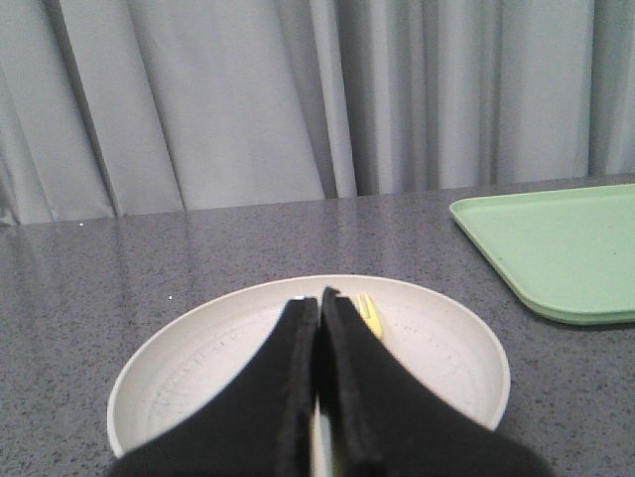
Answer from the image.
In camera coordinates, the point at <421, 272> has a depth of 410 mm.
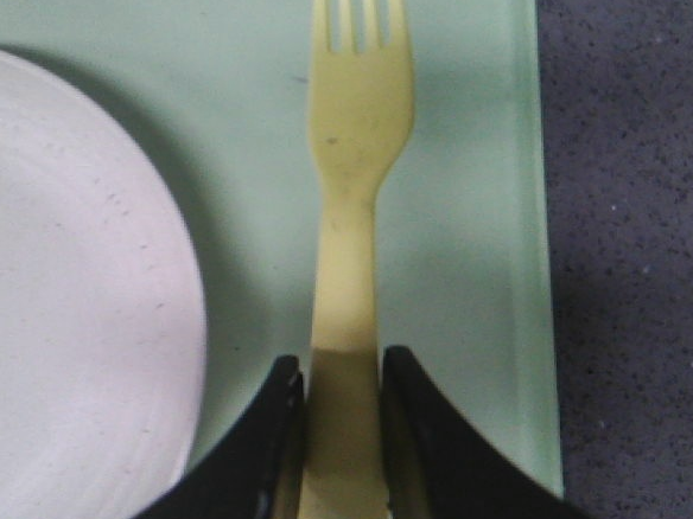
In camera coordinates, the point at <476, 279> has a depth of 206 mm.
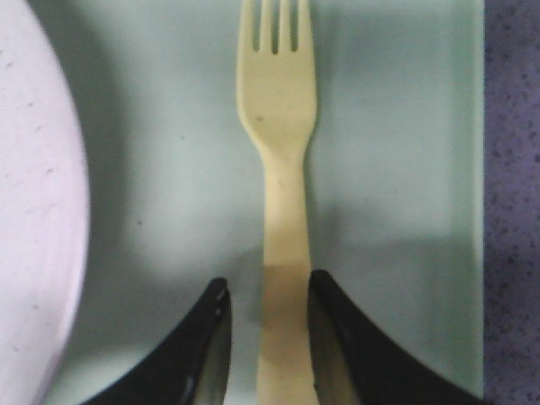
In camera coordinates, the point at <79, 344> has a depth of 132 mm.
